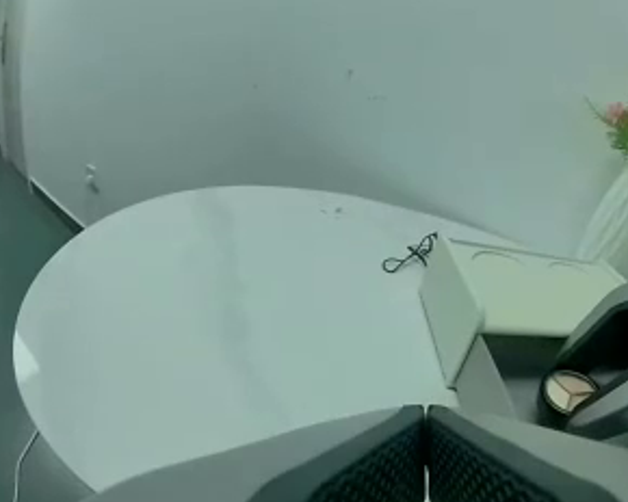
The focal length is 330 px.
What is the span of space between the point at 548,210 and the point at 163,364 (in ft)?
1.953

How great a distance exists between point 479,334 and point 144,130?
118.1 cm

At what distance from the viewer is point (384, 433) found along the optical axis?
8.7cm

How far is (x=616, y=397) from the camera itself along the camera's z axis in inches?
5.36

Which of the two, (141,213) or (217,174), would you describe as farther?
(217,174)

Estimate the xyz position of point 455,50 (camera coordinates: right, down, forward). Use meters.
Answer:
(0.226, -0.355, 0.476)

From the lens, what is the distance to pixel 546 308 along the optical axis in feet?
0.792

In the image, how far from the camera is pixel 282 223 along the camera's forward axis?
19.19 inches

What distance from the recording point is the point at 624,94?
1.097ft

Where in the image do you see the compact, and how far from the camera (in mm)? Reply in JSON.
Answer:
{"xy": [568, 388], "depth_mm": 189}

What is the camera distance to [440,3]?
1.511 feet

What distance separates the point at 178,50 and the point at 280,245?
0.774 m

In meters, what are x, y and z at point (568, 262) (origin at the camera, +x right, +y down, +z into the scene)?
(0.309, 0.017, 0.321)

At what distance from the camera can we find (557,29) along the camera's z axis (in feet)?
1.196

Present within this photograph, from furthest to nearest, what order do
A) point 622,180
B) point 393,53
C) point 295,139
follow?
point 295,139, point 393,53, point 622,180

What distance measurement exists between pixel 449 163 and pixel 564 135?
214 mm

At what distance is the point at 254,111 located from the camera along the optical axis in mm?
775

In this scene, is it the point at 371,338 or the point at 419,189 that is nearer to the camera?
the point at 371,338
